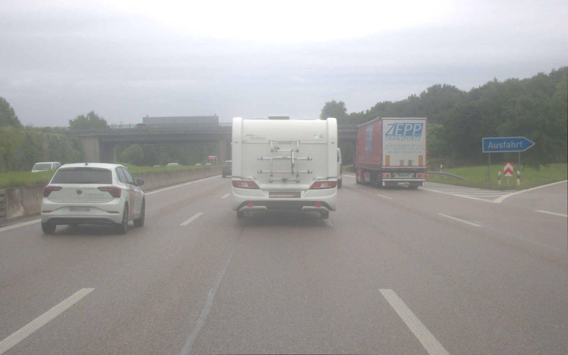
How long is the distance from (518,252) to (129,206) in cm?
762

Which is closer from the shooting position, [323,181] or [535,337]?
[535,337]

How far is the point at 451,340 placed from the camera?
28.8ft

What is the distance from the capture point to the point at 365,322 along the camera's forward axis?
984cm

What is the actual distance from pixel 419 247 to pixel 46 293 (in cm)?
838

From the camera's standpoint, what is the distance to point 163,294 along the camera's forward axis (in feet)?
38.1

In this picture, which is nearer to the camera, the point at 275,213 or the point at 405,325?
the point at 405,325

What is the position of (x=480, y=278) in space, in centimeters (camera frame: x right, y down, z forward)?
(265, 138, 1352)

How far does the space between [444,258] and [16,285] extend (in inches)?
273

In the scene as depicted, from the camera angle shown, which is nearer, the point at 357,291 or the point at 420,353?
the point at 420,353

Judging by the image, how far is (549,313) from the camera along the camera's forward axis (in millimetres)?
10325

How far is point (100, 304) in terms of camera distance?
10846 millimetres

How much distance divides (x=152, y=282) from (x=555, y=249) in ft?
26.9

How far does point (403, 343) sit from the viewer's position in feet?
28.3

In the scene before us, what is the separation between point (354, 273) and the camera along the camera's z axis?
13.9 m

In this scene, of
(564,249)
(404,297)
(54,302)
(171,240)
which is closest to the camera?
(54,302)

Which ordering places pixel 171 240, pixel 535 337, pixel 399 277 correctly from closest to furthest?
pixel 535 337 → pixel 399 277 → pixel 171 240

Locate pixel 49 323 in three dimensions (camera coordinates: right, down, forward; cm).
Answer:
(-218, 139, 949)

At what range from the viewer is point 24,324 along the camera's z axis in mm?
9439

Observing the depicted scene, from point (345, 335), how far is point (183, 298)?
287cm

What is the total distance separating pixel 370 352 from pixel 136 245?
10.6 meters

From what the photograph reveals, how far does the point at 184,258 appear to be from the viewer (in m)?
15.7

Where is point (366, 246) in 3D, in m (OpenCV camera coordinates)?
(1.54, 1.30, 18.39)
